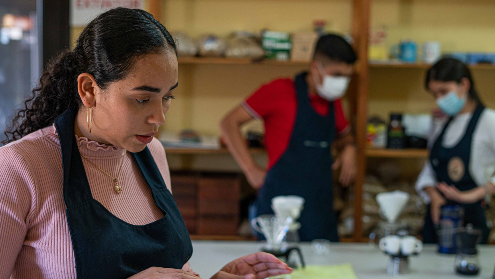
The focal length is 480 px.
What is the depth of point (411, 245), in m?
1.962
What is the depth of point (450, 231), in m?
2.260
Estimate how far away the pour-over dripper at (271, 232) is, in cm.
196.2
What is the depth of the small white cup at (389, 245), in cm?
196.7
